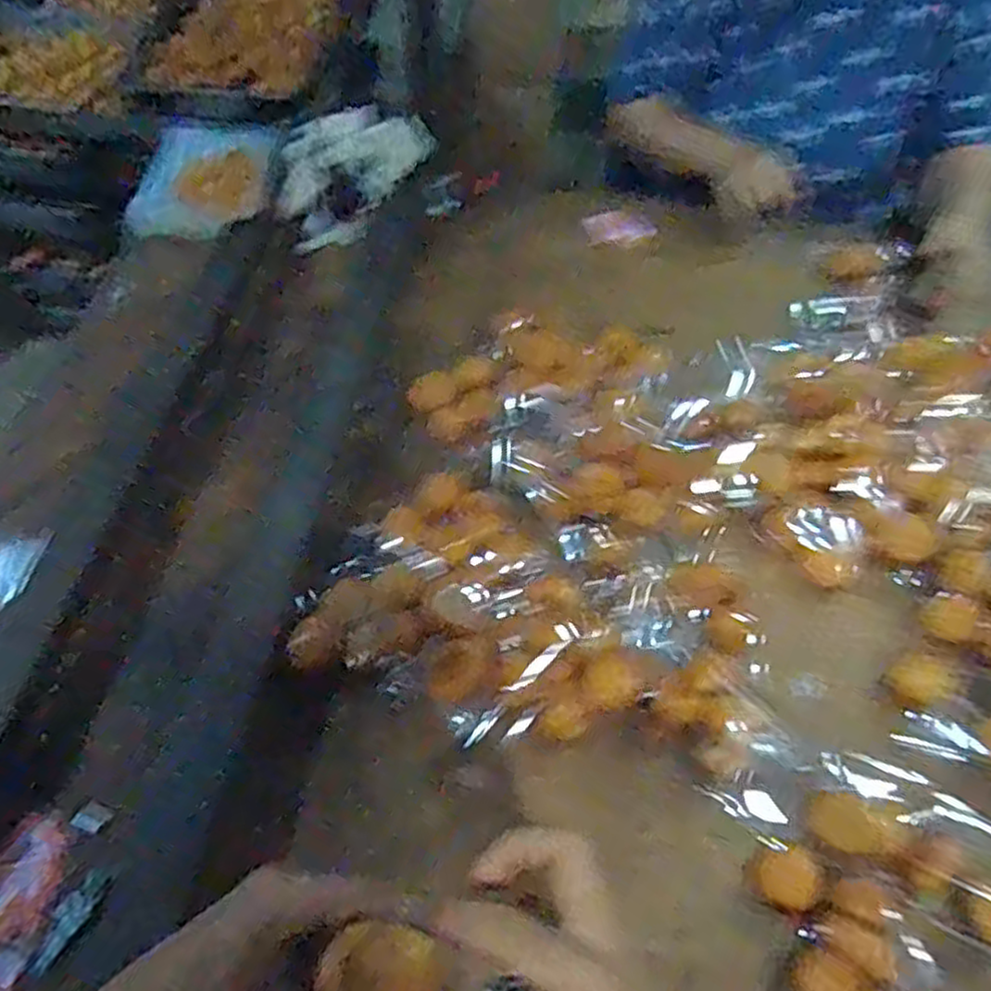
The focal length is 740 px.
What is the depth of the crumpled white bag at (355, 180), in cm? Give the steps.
Endpoints: (417, 116), (296, 254)
Real span: about 25.3 cm
Span in pixels = sqrt((417 - 296)^2 + (254 - 116)^2) = 184 px
Distance from the camera = focal length * real span / span in pixels = 740 * 25.3 / 184 = 101.8 cm
